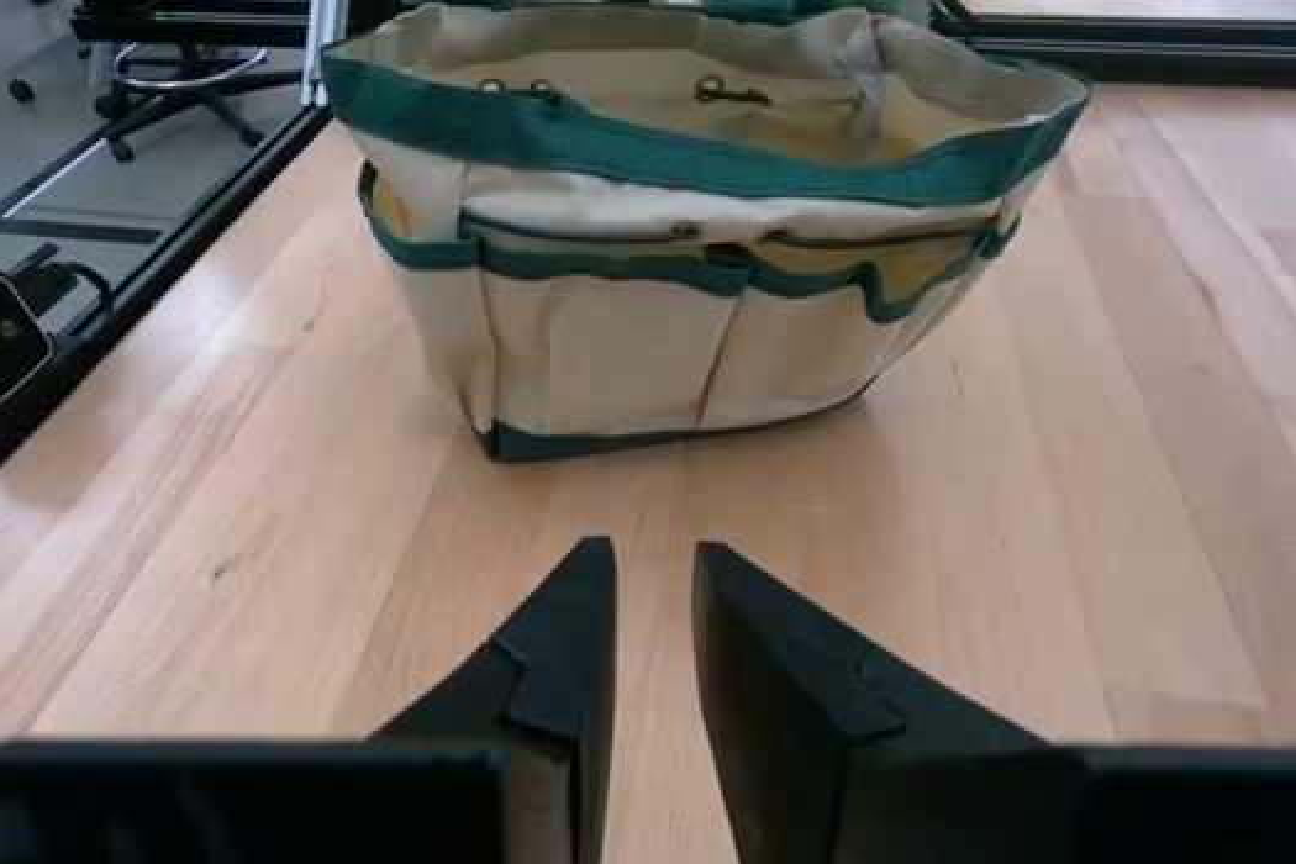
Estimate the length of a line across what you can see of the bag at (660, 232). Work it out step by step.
Real size ≈ 20.5 cm
Edge pixels: (376, 232), (1010, 232)
Size in the image = 1010 - 376 = 634 px
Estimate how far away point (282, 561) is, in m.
0.29
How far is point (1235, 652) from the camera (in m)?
0.25
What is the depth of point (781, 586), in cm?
9.0
